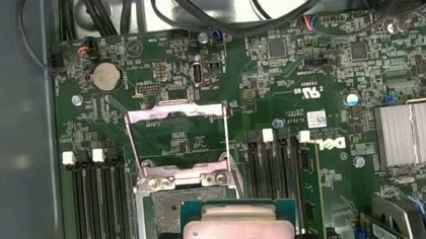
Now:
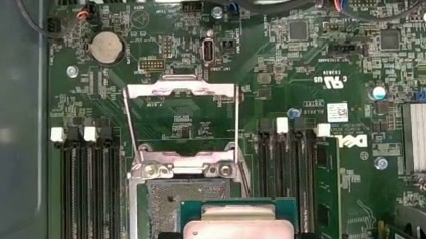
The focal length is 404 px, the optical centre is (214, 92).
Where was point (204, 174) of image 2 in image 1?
[202, 183]
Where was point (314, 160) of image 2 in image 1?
[299, 164]
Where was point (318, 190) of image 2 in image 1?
[304, 190]
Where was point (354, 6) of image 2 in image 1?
[325, 23]
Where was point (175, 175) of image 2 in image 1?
[177, 186]
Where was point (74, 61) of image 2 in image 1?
[78, 90]
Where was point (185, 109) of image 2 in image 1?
[180, 127]
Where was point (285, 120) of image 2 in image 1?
[270, 130]
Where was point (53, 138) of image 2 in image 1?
[65, 161]
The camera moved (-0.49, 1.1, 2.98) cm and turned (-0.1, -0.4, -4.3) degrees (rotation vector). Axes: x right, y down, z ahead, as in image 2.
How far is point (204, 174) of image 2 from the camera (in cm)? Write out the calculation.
Same point in image 1: (202, 183)
Lens distortion: small
Corrected for the turn = (202, 183) rotated by (0.1, 0.4, 4.3) degrees = (198, 181)
Parallax in y = 181 - 174 = 7 px, too small to triangulate
Depth ≈ 24.8 cm
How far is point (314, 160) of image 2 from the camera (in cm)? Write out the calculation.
Same point in image 1: (299, 164)
Lens distortion: small
Corrected for the turn = (299, 164) rotated by (0.1, 0.4, 4.3) degrees = (296, 170)
Parallax in x = 296 - 314 = -18 px
Pixels from centre = 296 - 214 = 82 px
Depth = (focal length * move right - pixels from centre * move ahead) / parallax = (404 * (-0.49) - 82 * 2.98) / (-18) = (-197.96 - 244.36) / (-18) = -442.32 / (-18) = 24.6 cm
